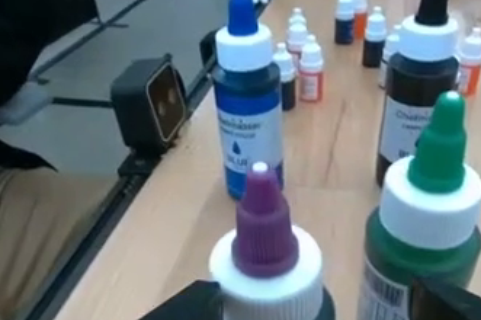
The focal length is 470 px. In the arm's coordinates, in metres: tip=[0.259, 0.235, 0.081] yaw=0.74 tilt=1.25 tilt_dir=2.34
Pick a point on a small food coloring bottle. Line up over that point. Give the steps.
Small food coloring bottle: pixel (423, 239)
Where the gripper would land: (318, 290)
Offset right in the image ≈ 0.031 m
Offset up in the image ≈ 0.022 m
Image right, in the arm's axes = (cos(yaw), sin(yaw)) = (cos(0.74), sin(0.74)) = (0.738, 0.674)
Image up, in the arm's axes = (-sin(yaw), cos(yaw)) = (-0.674, 0.738)
Move = offset right · image right + offset up · image up = 0.031 · (0.738, 0.674) + 0.022 · (-0.674, 0.738) = (0.008, 0.037) m
Target = tip + move = (0.259, 0.235) + (0.008, 0.037) = (0.267, 0.272) m
Length of the move = √(0.008² + 0.037²) = 0.038 m
Lined up already (within 0.02 m)? 0.038 ≥ 0.02, so no
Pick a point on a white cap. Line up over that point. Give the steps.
White cap: pixel (375, 34)
Where the gripper would land: (318, 290)
Offset right in the image ≈ 0.071 m
Offset up in the image ≈ 0.325 m
Image right, in the arm's axes = (cos(yaw), sin(yaw)) = (cos(0.74), sin(0.74)) = (0.738, 0.674)
Image up, in the arm's axes = (-sin(yaw), cos(yaw)) = (-0.674, 0.738)
Move = offset right · image right + offset up · image up = 0.071 · (0.738, 0.674) + 0.325 · (-0.674, 0.738) = (-0.167, 0.288) m
Target = tip + move = (0.259, 0.235) + (-0.167, 0.288) = (0.092, 0.523) m
Length of the move = √((-0.167)² + 0.288²) = 0.333 m
Lined up already (within 0.02 m)? 0.333 ≥ 0.02, so no
